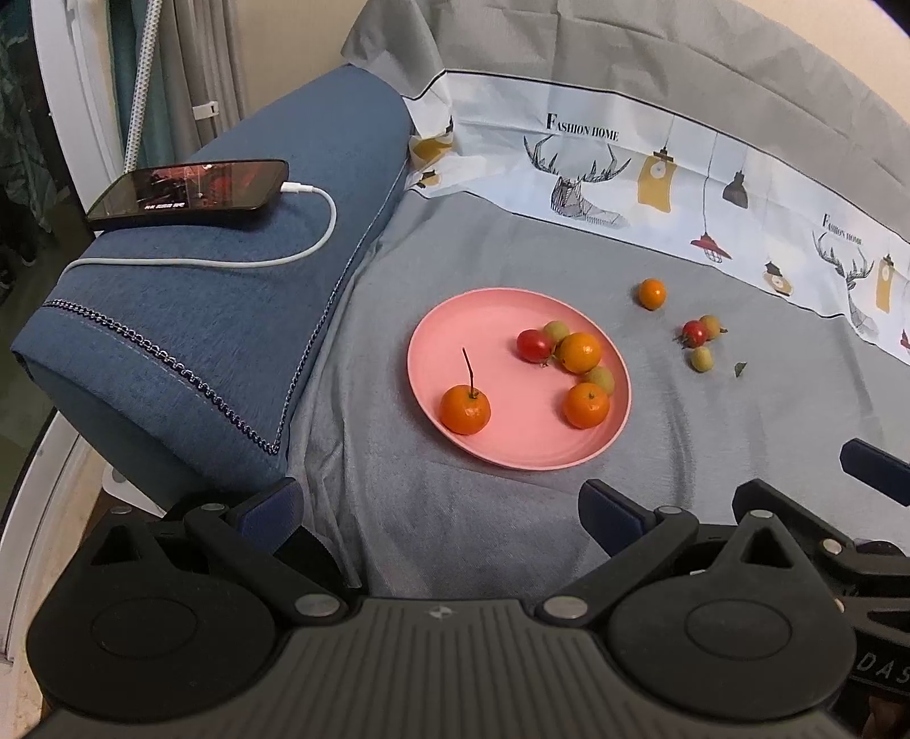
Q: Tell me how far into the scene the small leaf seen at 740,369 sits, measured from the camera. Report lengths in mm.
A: 408 millimeters
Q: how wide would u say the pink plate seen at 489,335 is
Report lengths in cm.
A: 19.7 centimeters
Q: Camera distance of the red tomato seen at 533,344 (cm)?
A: 37.5 centimeters
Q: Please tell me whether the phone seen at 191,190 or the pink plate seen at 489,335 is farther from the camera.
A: the pink plate
